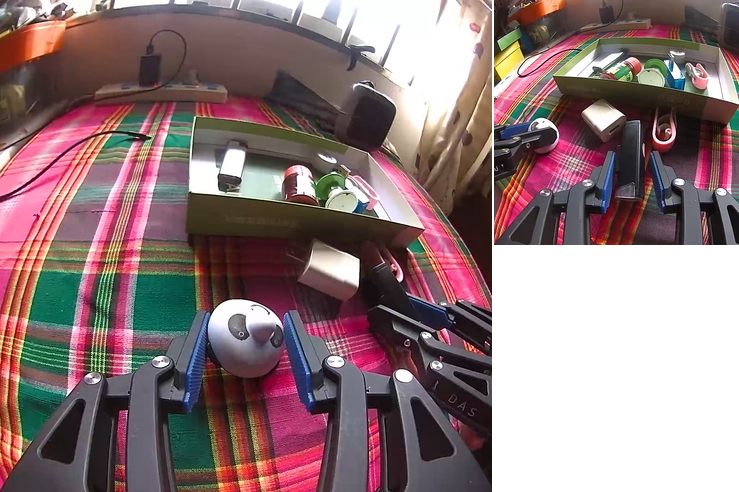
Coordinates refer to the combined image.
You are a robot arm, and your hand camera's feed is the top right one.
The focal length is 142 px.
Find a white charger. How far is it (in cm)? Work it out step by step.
Position in the image: (604, 119)
Opposite edges: (591, 129), (615, 108)
Span in pixels = √((615 − 591)² + (129 − 108)²) = 32 px
Real span ≈ 3.2 cm
Distance = focal length × real span ÷ span in pixels = 142 × 3.2 ÷ 32 = 14.2 cm
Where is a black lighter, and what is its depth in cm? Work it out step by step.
Position in the image: (632, 157)
Opposite edges: (616, 160), (644, 161)
Span in pixels = √((644 − 616)² + (161 − 160)²) = 28 px
Real span ≈ 2.1 cm
Distance = focal length × real span ÷ span in pixels = 142 × 2.1 ÷ 28 = 10.7 cm
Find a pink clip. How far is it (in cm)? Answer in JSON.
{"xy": [664, 133], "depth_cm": 12.9}
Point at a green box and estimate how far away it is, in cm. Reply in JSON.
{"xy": [632, 99], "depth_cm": 16.1}
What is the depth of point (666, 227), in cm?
8.7
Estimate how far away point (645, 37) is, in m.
0.23
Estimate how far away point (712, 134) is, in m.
0.13
